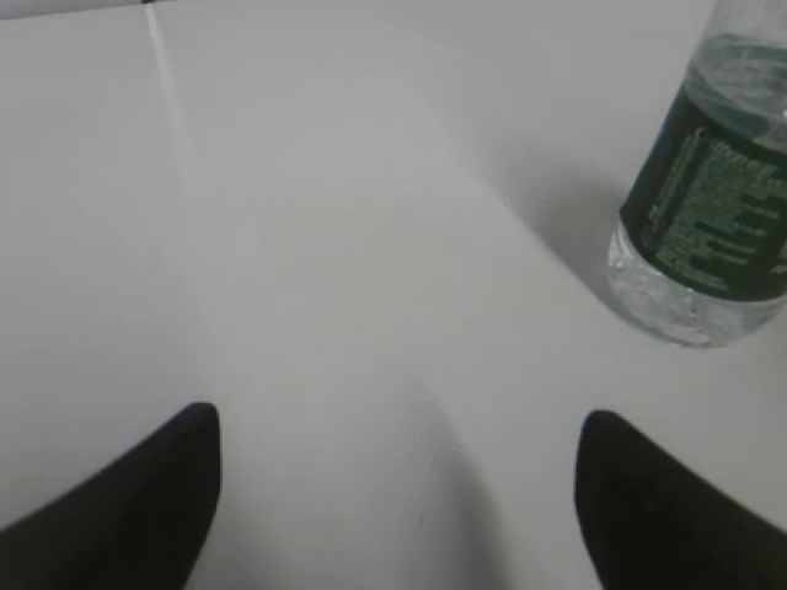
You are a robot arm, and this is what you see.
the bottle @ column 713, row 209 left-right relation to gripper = right
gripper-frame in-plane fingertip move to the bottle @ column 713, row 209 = 8.9 centimeters to the right, 2.8 centimeters up
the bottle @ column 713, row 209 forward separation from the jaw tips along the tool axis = 6.9 centimeters
